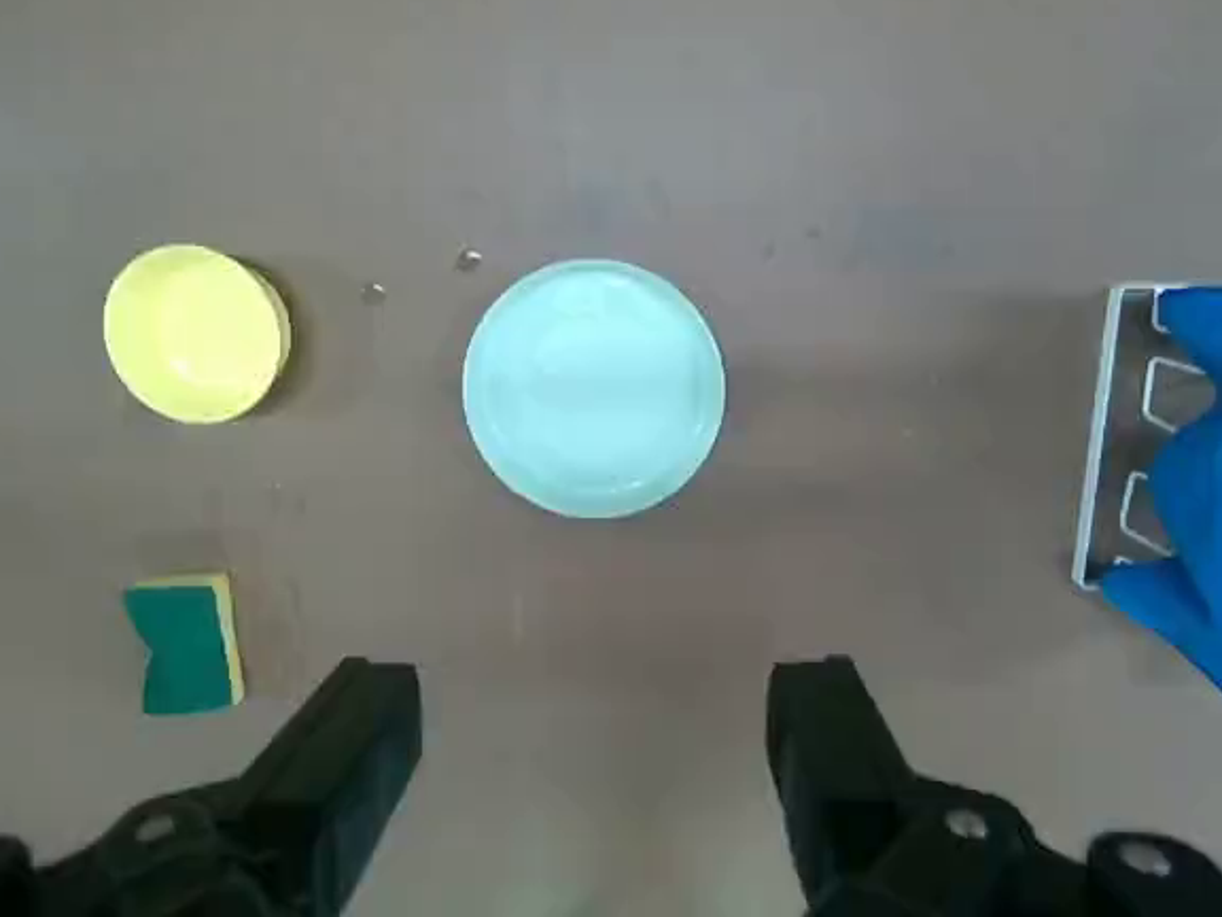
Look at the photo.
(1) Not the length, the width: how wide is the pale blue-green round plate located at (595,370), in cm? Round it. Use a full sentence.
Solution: The pale blue-green round plate located at (595,370) is roughly 18 centimeters across.
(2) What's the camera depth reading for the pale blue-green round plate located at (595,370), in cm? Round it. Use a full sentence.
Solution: Relative to the camera, the pale blue-green round plate located at (595,370) sits at a depth of 59 centimeters.
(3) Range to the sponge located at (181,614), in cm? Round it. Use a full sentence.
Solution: The estimated depth of the sponge located at (181,614) from the camera is 60 centimeters.
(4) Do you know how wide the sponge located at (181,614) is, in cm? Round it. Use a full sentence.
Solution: The real width of the sponge located at (181,614) is roughly 6 centimeters.
